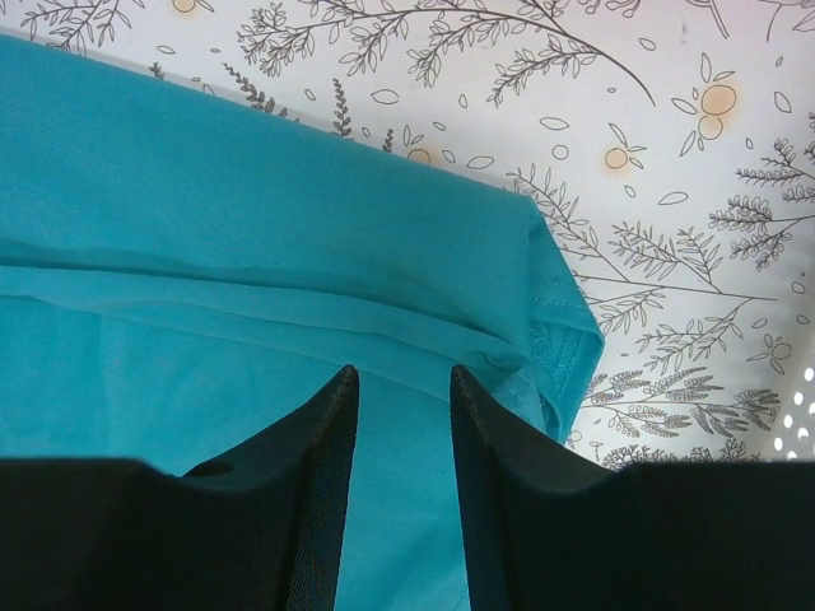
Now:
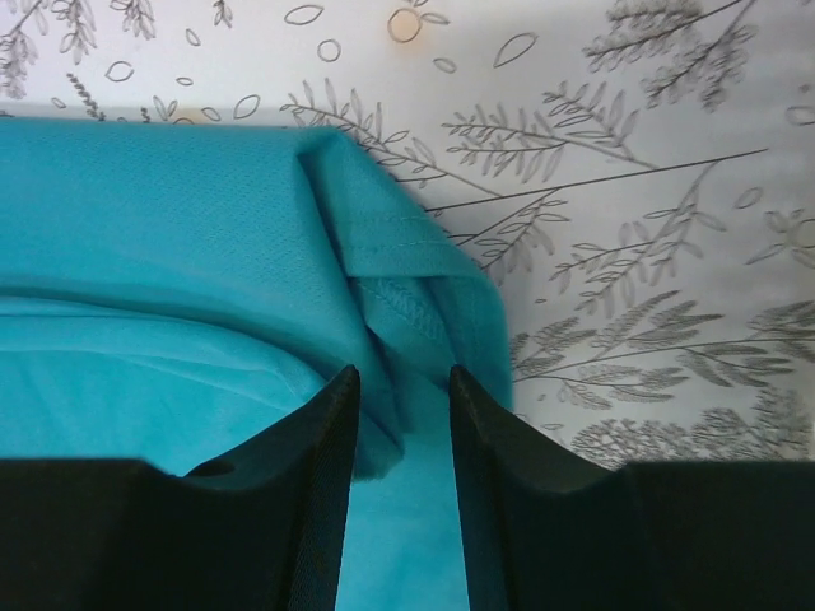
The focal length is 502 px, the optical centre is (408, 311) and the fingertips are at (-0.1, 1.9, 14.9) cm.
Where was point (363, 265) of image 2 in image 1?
[538, 311]
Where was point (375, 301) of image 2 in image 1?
[533, 336]
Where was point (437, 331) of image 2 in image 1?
[558, 360]
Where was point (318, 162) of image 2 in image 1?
[536, 236]
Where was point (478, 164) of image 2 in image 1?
[623, 257]
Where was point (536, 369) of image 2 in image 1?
[602, 401]
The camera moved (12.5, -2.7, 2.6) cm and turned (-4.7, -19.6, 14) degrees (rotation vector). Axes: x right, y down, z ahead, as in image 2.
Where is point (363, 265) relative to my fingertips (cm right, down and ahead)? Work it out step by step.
Match in image 1: (538, 311)
Lens distortion: small
Corrected for the turn = (538, 311) rotated by (4.7, 19.6, -14) degrees = (737, 206)
Shift in x = 737 - 363 = 374 px
Pixels from centre = 737 - 408 = 329 px
Depth = (focal length * move right - pixels from centre * move ahead) / shift = (502 * 12.5 - 329 * 2.6) / 374 = (6275 - 855.4) / 374 = 5419.6 / 374 = 14.5 cm
Right of the camera = (x - centre x) * depth / focal length = (363 - 408) * 14.5 / 502 = -1.3 cm
Down from the camera = (y - centre y) * depth / focal length = (265 - 311) * 14.5 / 502 = -1.3 cm
Offset = (right, down, depth) - fingertips = (-1.3, -1.3, 14.5) - (-0.1, 1.9, 14.9) = (-1.2, -3.2, -0.4) cm
Between the fingers? no
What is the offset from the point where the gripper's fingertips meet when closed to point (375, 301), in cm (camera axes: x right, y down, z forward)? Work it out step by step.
Match in image 1: (533, 336)
Lens distortion: small
Corrected for the turn = (533, 336) rotated by (4.7, 19.6, -14) degrees = (737, 236)
Shift in x = 737 - 375 = 362 px
Pixels from centre = 737 - 408 = 329 px
Depth = (focal length * move right - pixels from centre * move ahead) / shift = (502 * 12.5 - 329 * 2.6) / 362 = (6275 - 855.4) / 362 = 5419.6 / 362 = 15.0 cm
Right of the camera = (x - centre x) * depth / focal length = (375 - 408) * 15.0 / 502 = -1.0 cm
Down from the camera = (y - centre y) * depth / focal length = (301 - 311) * 15.0 / 502 = -0.3 cm
Offset = (right, down, depth) - fingertips = (-1.0, -0.3, 15.0) - (-0.1, 1.9, 14.9) = (-0.9, -2.2, 0.1) cm
Between the fingers? no
